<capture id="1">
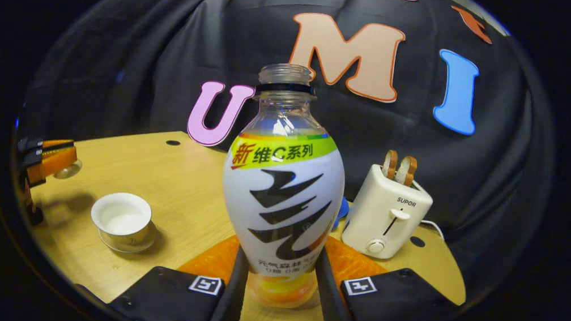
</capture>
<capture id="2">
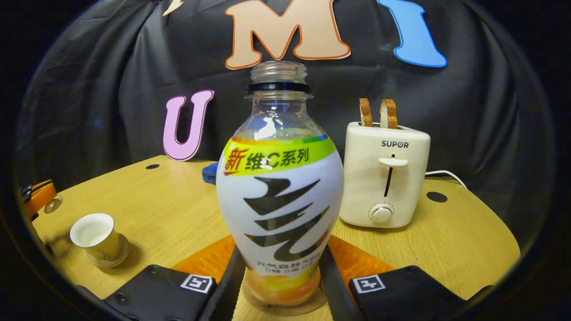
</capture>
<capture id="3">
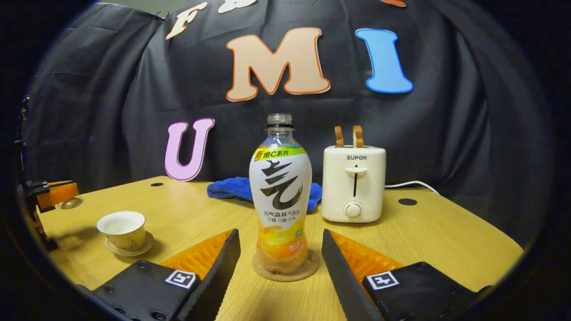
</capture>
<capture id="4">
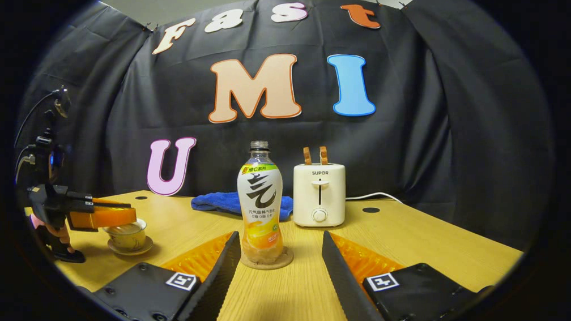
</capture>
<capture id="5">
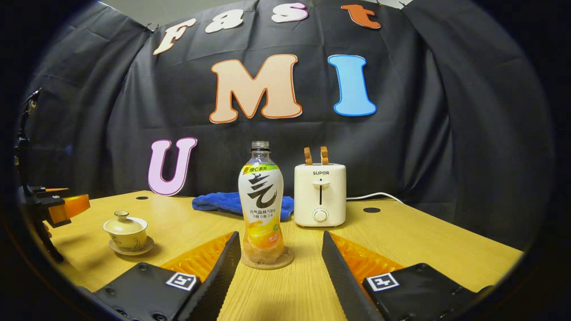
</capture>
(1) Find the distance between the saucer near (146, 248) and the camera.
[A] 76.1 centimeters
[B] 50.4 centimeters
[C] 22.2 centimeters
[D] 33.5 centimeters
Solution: C
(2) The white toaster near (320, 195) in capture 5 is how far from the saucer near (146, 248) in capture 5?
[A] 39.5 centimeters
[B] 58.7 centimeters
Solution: A
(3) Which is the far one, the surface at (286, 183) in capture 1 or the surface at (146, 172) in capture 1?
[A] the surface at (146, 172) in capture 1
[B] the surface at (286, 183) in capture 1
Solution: A
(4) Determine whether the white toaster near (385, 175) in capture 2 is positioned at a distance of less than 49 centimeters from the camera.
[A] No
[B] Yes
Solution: B
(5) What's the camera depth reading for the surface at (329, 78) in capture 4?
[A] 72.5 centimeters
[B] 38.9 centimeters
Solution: A
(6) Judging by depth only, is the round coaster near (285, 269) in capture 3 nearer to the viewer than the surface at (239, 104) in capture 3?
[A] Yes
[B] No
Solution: A
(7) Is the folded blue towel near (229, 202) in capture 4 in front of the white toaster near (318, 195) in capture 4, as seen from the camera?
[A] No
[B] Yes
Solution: A
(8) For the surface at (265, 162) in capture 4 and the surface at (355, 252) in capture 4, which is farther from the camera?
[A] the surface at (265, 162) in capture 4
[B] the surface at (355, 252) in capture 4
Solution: A
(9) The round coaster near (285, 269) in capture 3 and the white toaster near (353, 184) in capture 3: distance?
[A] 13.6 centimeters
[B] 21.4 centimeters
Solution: B
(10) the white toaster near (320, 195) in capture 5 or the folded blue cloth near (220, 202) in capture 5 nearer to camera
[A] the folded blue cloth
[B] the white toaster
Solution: B
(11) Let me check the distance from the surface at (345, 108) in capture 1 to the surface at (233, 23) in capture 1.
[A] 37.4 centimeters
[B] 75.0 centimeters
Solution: B
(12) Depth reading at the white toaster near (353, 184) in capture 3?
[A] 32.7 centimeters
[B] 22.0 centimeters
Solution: A
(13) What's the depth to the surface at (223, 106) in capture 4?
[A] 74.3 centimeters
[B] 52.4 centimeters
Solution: A
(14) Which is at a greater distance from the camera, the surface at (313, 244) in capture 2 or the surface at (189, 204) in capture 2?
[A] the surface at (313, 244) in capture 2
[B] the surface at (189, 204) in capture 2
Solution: B
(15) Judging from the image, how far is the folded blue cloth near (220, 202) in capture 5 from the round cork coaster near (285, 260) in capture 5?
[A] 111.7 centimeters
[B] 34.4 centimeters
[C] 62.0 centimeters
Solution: B
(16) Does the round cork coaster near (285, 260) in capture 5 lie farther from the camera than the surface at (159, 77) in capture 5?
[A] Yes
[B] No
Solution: B
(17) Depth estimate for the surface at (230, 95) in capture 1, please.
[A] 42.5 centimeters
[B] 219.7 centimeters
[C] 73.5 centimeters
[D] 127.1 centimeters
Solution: C
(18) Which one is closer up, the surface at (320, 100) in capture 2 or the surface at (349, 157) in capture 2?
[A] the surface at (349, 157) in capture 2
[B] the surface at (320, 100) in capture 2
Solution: A
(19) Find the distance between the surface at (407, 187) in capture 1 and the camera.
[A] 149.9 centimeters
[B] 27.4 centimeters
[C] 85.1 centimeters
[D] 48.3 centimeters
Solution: B
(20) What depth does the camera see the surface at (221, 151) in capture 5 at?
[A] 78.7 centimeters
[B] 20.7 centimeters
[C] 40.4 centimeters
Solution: A
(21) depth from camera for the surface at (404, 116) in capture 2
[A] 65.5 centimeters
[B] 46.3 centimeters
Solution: B
